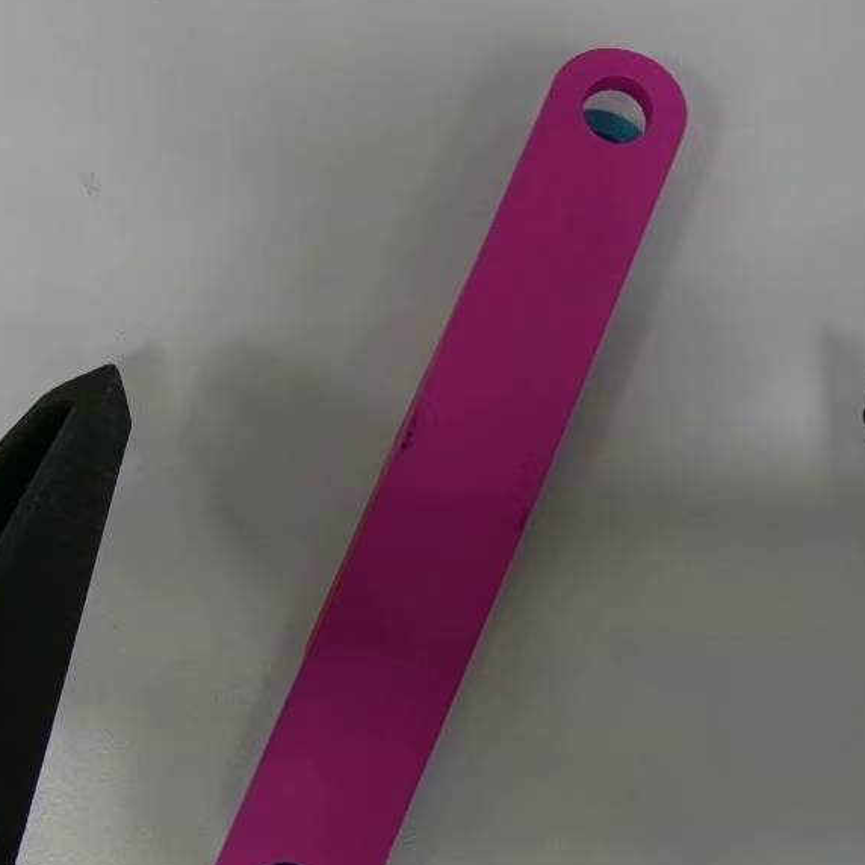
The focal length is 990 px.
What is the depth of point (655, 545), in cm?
14.6
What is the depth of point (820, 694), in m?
0.144
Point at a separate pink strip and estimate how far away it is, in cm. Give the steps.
Pixel: (455, 504)
Edges: (378, 481), (520, 540)
Span in the image = sqrt((520 - 378)^2 + (540 - 481)^2) = 154 px
True span: about 2.0 cm
Depth = focal length * true span / span in the image = 990 * 2.0 / 154 = 12.9 cm
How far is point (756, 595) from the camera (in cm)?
14.6
